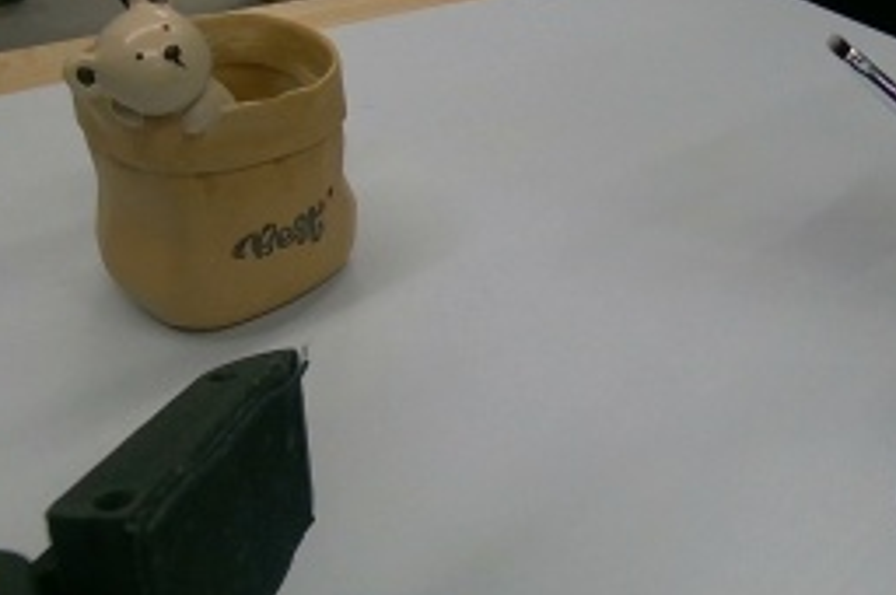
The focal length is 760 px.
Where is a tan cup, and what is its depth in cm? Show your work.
Position in the image: (225, 211)
Edge pixels: (100, 192), (342, 150)
Span in the image = sqrt((342 - 100)^2 + (192 - 150)^2) = 246 px
Real span ≈ 7.3 cm
Distance = focal length * real span / span in the image = 760 * 7.3 / 246 = 22.6 cm
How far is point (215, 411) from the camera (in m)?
0.081
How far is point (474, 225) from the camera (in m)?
0.316
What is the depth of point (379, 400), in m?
0.242
